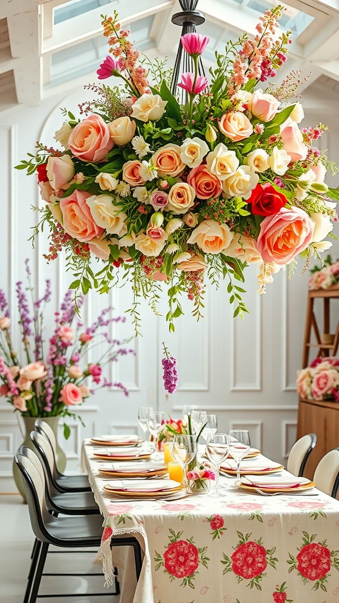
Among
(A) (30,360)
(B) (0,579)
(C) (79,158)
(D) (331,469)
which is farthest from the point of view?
(A) (30,360)

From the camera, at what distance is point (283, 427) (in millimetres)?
6176

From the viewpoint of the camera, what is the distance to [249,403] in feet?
20.3

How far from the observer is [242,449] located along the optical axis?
2.59 m

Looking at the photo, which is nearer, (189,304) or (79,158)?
(79,158)

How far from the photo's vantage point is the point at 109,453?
11.7 ft

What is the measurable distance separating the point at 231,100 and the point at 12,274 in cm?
435

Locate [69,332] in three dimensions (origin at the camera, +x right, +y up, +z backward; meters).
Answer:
(-0.77, -0.24, -5.47)

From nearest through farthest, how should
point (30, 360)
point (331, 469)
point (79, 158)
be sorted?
point (79, 158) → point (331, 469) → point (30, 360)

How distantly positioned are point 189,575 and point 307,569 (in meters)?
0.38

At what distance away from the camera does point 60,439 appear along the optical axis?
5941 mm

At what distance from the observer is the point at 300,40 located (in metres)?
5.11

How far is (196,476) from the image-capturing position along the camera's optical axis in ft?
8.55

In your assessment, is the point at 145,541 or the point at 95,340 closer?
the point at 145,541

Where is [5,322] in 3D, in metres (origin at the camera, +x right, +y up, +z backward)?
(-1.26, -0.16, -5.47)

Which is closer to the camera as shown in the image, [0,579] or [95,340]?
[0,579]

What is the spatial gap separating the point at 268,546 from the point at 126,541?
0.45m

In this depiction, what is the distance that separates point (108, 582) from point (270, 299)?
170 inches

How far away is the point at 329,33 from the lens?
15.2 feet

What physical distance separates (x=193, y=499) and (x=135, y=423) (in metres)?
3.52

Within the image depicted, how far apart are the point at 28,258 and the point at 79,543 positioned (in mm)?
3441

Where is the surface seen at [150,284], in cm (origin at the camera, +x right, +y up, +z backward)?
(-6, 5, -216)

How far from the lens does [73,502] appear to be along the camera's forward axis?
371 centimetres
